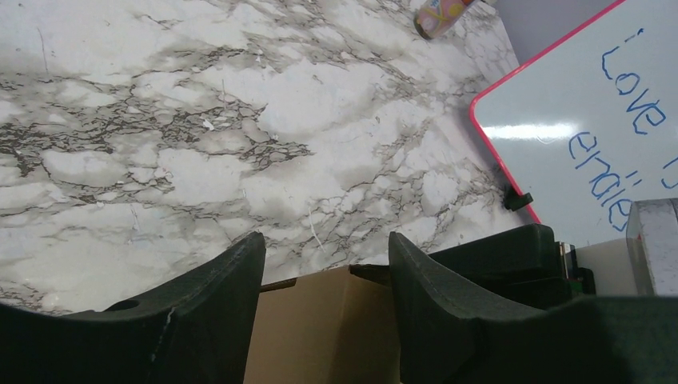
<question>Farther one, the point at (506, 188) or the point at (224, 66)?</question>
<answer>point at (506, 188)</answer>
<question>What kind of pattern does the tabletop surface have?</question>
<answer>White and grey marble veining</answer>
<question>what is distance of the point at (549, 301) to the camera
I need it in millimetres. Just the number.</question>
<answer>151</answer>
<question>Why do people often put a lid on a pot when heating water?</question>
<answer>A lid traps heat and steam, so the water boils faster.</answer>
<question>Please estimate how far the point at (506, 188) lies from the box near (320, 328). I need it in millimetres. Just the number.</question>
<answer>450</answer>
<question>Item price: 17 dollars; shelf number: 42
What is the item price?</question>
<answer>17 dollars</answer>
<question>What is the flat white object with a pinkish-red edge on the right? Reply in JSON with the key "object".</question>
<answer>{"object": "whiteboard"}</answer>
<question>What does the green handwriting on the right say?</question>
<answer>The handwriting is blue, not green; it includes "i love".</answer>
